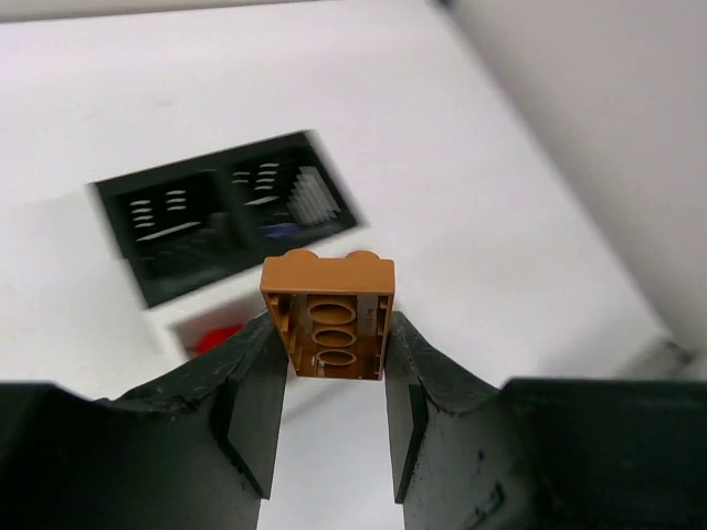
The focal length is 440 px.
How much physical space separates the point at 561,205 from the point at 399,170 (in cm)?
28.2

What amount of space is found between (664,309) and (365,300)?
29.36 inches

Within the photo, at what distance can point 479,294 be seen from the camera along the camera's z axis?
0.558 meters

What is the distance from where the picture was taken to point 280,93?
1.914 feet

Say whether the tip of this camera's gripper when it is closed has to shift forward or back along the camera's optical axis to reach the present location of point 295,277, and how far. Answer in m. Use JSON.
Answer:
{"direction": "back", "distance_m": 0.045}

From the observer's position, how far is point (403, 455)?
8.5cm

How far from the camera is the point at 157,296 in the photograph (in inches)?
11.83

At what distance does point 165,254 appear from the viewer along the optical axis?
420 mm

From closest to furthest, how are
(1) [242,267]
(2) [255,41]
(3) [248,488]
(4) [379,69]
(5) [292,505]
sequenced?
(3) [248,488] → (1) [242,267] → (5) [292,505] → (2) [255,41] → (4) [379,69]

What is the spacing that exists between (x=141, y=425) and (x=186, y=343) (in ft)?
1.042

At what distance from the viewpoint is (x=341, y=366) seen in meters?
0.156

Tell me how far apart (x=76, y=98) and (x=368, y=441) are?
49.1 centimetres

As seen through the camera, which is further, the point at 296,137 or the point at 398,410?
the point at 296,137

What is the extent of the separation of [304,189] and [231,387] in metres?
0.353

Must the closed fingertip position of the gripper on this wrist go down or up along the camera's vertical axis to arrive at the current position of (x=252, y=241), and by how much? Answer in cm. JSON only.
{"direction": "up", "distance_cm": 3.8}

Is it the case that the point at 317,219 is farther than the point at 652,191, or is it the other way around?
the point at 652,191

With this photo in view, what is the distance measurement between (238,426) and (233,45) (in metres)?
0.625

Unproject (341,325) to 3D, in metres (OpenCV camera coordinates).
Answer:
(-0.003, 0.016, 0.126)

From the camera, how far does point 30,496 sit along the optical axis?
0.036 metres

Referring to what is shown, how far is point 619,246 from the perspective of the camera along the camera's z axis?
0.704 meters

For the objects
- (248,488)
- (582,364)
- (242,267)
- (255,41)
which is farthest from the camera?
(255,41)

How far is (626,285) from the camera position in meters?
0.659

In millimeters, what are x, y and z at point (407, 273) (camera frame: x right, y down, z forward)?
(66, 5, 532)

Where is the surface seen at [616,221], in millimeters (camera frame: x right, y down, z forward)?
(425, -77, 694)

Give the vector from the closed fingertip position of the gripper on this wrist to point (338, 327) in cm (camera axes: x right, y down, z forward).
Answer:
(0.2, 0.0, -2.4)

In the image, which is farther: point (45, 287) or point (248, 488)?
point (45, 287)

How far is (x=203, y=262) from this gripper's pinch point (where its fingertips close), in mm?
201
